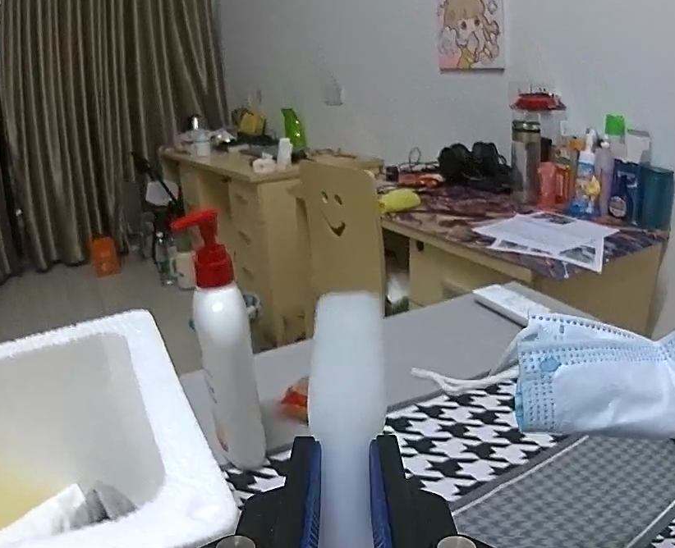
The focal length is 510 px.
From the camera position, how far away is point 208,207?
254.8cm

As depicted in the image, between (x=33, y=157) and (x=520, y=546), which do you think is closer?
(x=520, y=546)

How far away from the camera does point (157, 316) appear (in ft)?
8.043

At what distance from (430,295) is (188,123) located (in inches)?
117.60

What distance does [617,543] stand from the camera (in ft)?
0.894

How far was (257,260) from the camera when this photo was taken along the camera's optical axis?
2.037m

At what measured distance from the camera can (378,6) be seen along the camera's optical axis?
6.075ft

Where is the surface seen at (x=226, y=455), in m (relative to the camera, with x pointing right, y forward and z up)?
(-0.089, 0.379, -0.144)

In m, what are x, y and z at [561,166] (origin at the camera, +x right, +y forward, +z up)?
(0.562, 1.177, 0.283)

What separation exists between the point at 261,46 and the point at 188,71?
2.787 feet

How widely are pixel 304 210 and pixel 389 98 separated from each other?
0.715m

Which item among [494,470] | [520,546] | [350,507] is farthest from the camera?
[494,470]

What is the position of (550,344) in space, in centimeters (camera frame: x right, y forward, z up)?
(7.8, 17.2, -2.5)

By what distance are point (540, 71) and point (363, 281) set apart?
0.807 metres

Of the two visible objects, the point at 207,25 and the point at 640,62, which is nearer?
the point at 640,62

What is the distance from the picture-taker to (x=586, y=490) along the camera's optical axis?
1.067 ft

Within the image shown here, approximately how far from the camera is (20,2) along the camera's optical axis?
2.659 m

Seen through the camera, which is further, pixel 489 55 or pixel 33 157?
pixel 33 157

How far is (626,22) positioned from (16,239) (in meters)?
3.857

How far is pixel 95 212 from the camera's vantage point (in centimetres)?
340.4

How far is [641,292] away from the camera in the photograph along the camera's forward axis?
107.2 centimetres

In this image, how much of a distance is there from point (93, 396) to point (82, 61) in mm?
3636

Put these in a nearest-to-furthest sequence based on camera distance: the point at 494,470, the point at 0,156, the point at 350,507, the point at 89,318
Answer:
the point at 350,507
the point at 494,470
the point at 89,318
the point at 0,156
